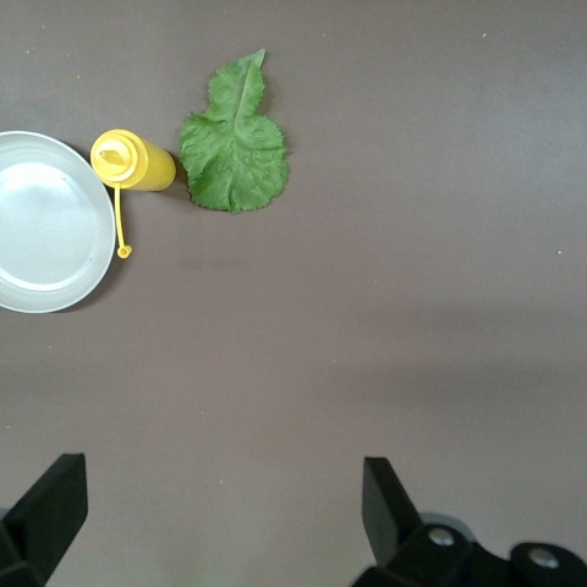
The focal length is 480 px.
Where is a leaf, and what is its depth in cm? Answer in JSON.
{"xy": [234, 149], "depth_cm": 51.1}
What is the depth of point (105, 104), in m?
0.515
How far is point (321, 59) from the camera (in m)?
0.501
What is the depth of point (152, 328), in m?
0.564
